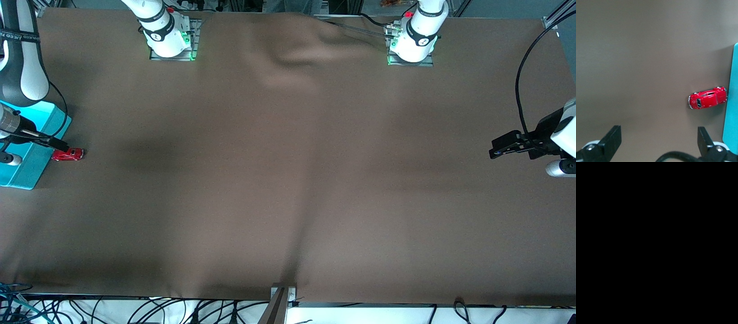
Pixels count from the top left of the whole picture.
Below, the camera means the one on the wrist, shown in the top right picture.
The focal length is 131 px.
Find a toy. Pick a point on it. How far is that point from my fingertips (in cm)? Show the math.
Where the fingertips would meet: pixel (660, 129), depth ≈ 16.4 cm
Toy: pixel (708, 98), depth ≈ 30.1 cm
Ahead = object depth - fingertip depth = 30.1 - 16.4 = 13.7 cm
Right of the fingertips ≈ 10.1 cm
Down from the fingertips ≈ -2.2 cm
Distance = √(ahead² + right² + down²) = √(13.7² + 10.1² + (-2.2)²) = 17.2 cm
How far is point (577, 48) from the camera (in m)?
0.303
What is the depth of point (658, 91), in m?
0.337
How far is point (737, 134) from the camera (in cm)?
27.8
